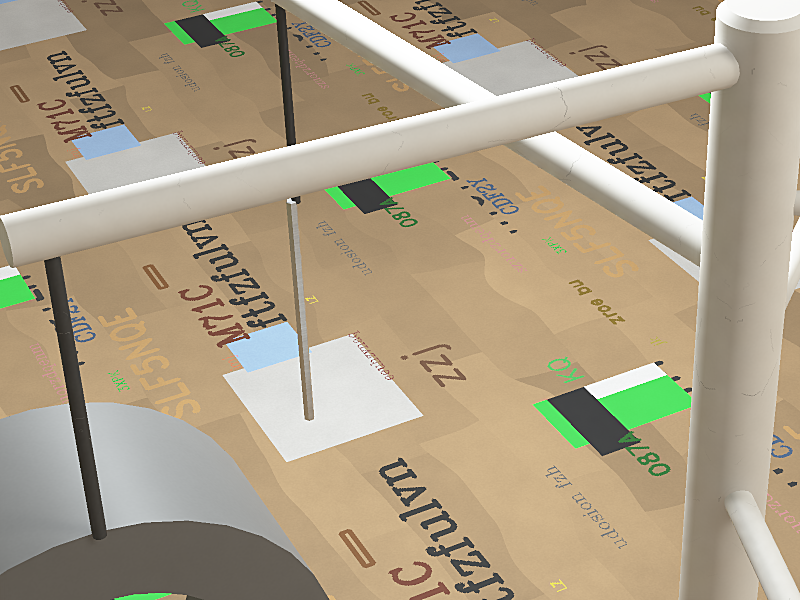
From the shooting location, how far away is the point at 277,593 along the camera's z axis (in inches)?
15.95

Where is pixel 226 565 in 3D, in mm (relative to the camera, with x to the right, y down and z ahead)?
(-38, 58, 394)

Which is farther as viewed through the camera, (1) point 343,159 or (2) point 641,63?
(2) point 641,63

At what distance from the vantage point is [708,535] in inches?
17.80

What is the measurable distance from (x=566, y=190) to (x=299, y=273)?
30.7 centimetres

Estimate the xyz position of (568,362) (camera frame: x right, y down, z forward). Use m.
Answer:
(0.068, 0.025, 0.727)

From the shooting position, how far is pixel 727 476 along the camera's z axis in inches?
17.32

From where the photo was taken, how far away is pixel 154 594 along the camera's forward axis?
2.043 ft

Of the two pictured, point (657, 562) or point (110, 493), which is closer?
point (110, 493)

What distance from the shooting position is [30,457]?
0.39 m

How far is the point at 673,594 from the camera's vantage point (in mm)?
613

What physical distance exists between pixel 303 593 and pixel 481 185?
460mm

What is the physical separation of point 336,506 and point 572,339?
13.9cm

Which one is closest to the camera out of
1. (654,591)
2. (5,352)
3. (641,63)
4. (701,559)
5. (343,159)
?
(343,159)

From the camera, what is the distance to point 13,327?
764 millimetres

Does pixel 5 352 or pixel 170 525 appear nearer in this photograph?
pixel 170 525

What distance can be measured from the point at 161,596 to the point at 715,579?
0.23 meters

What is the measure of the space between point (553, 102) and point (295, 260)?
0.20 metres

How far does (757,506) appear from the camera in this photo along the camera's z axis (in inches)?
17.30

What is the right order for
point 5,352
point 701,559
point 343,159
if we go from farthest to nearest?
point 5,352, point 701,559, point 343,159

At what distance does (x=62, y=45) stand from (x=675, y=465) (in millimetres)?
479

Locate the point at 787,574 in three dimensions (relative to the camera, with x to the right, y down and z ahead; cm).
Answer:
(9.0, 6.4, 41.6)

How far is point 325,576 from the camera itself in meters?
0.63
